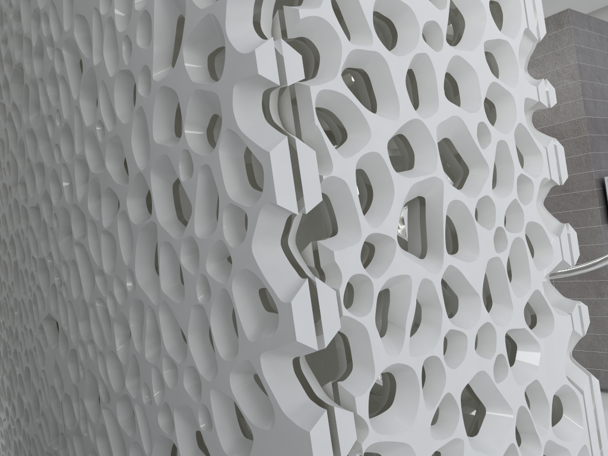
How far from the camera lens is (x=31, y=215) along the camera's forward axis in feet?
8.89

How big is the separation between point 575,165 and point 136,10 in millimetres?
3486

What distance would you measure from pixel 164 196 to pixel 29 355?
2.20 metres

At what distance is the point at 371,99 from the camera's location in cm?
142

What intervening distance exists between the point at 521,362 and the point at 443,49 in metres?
0.95

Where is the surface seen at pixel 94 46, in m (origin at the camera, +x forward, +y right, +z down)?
(1.75, -0.70, -0.61)

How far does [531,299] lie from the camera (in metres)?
1.67

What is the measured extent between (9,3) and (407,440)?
271 centimetres

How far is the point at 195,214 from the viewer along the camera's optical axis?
131 centimetres

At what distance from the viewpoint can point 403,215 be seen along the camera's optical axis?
5.28 metres

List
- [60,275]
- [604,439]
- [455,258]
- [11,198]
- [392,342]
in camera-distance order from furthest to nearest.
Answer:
[11,198] → [60,275] → [604,439] → [455,258] → [392,342]

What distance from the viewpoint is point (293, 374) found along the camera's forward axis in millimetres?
1139

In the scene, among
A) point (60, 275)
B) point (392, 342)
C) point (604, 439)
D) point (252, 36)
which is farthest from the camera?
point (60, 275)

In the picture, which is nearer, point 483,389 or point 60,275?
point 483,389

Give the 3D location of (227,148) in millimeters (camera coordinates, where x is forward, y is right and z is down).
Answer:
(1194, -173, -180)

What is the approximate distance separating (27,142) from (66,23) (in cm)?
87

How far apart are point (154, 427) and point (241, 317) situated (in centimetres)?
72

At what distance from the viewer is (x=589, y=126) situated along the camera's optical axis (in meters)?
3.85

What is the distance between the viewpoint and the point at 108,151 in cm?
176

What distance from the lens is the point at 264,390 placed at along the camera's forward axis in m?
1.33

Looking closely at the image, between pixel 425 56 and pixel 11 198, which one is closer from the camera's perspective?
pixel 425 56

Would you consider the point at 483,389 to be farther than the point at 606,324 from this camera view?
No

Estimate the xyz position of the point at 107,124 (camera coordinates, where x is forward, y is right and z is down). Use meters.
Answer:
(1.74, -0.65, -0.34)
